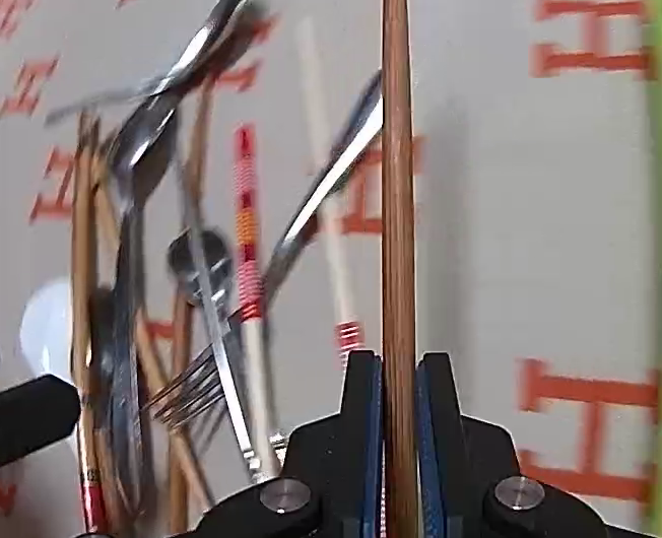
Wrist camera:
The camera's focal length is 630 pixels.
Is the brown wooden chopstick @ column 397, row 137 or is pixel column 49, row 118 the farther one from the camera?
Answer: pixel column 49, row 118
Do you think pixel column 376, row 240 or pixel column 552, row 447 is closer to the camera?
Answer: pixel column 552, row 447
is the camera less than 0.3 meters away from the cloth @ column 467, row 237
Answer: yes
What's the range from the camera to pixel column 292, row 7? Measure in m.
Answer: roughly 0.292 meters
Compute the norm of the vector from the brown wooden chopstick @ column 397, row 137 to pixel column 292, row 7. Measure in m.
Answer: roughly 0.192 meters
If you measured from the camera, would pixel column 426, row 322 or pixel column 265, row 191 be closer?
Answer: pixel column 426, row 322
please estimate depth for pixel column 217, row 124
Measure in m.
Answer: roughly 0.283 meters
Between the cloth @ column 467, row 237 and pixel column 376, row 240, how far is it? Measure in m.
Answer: roughly 0.034 meters
